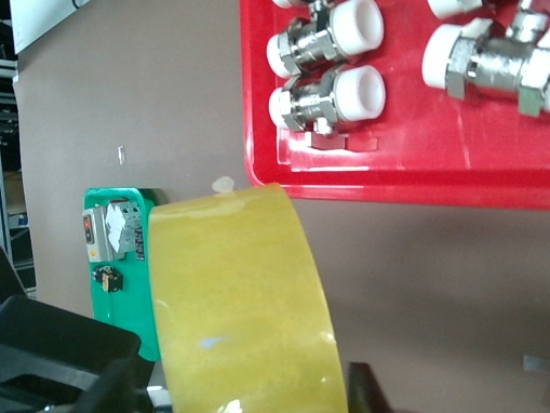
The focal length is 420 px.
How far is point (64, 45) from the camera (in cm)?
88.9
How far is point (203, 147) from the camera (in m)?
0.556
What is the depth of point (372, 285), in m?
0.385
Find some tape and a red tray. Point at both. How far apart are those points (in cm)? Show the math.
Tape: pixel (251, 355), depth ≈ 12.4 cm
Red tray: pixel (443, 149), depth ≈ 31.9 cm
Offset across the image ≈ 16.8 cm
Depth offset = 31.9 − 12.4 = 19.5 cm
Straight-line distance = √(offset across the image² + depth offset²) = √(16.8² + 19.5²) = 25.7 cm
